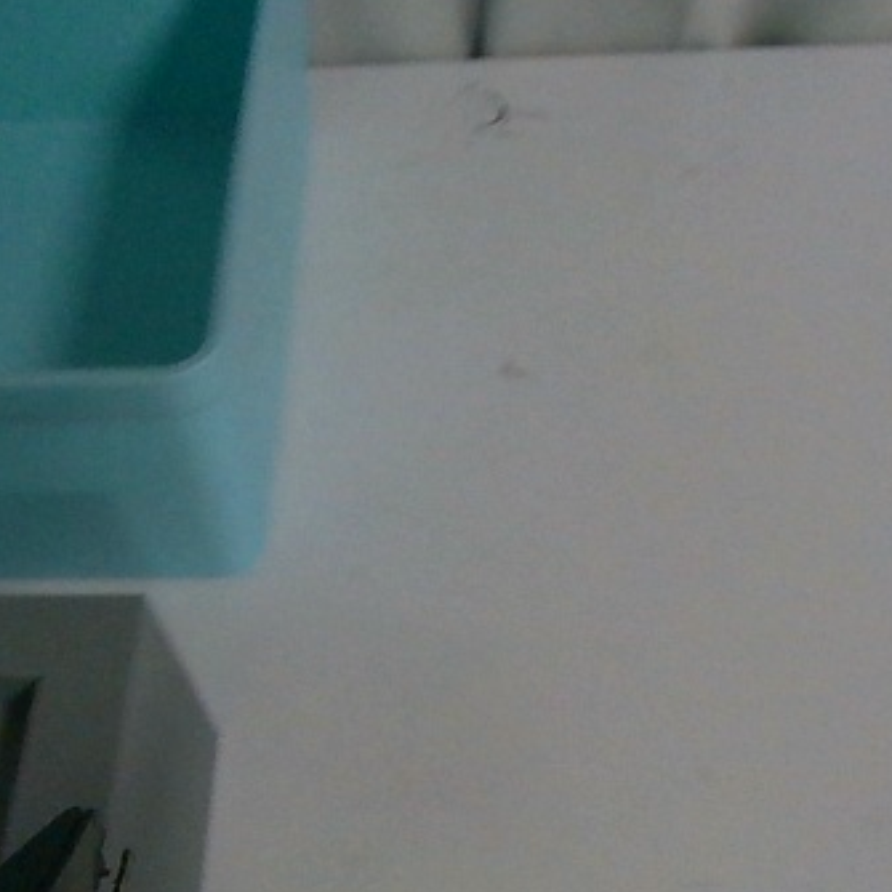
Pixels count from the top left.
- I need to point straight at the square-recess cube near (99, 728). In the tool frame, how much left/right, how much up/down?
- 7.1 cm left, 6.6 cm down
